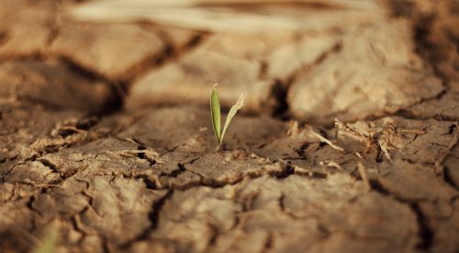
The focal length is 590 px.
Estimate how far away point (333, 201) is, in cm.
24.0
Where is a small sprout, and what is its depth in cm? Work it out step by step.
Pixel: (218, 114)
Opposite edges: (217, 84), (217, 148)
Apparent size = 148 − 84 = 64 px
Real size ≈ 3.1 cm
Distance from the camera = focal length × real size ÷ apparent size = 590 × 3.1 ÷ 64 = 28.6 cm
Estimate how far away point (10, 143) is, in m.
0.30
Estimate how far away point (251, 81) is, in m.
0.36
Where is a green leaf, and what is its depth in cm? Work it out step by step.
Pixel: (216, 113)
Opposite edges: (214, 85), (218, 144)
Apparent size = √((218 − 214)² + (144 − 85)²) = 59 px
Real size ≈ 2.9 cm
Distance from the camera = focal length × real size ÷ apparent size = 590 × 2.9 ÷ 59 = 29.0 cm
